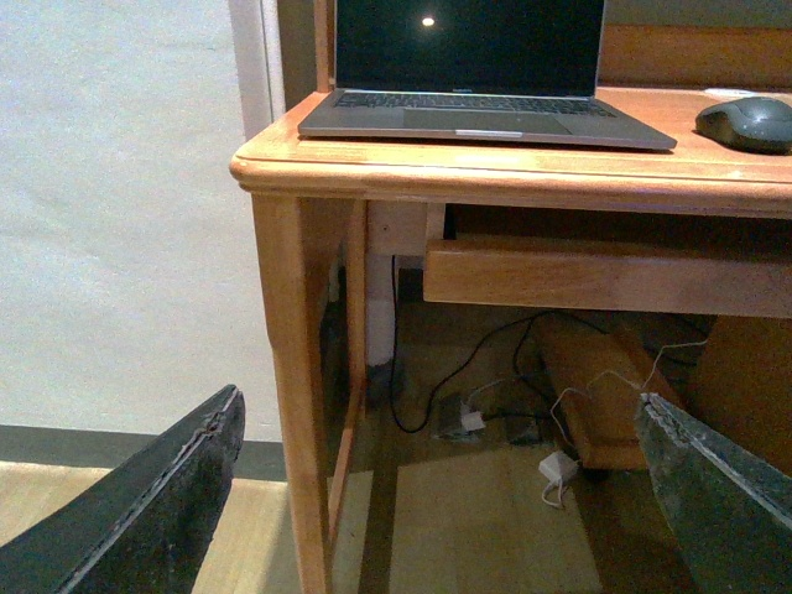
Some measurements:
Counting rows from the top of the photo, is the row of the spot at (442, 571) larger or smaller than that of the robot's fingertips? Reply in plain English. The row number is larger for the spot at (442, 571).
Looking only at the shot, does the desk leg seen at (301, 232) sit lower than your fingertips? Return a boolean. False.
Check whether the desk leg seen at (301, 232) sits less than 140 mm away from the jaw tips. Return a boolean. False
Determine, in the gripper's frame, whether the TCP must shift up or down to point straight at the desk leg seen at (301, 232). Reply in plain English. Go down.
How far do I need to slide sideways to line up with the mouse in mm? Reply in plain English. Looks like 275 mm to the right.
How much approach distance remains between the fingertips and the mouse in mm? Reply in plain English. 331 mm forward.
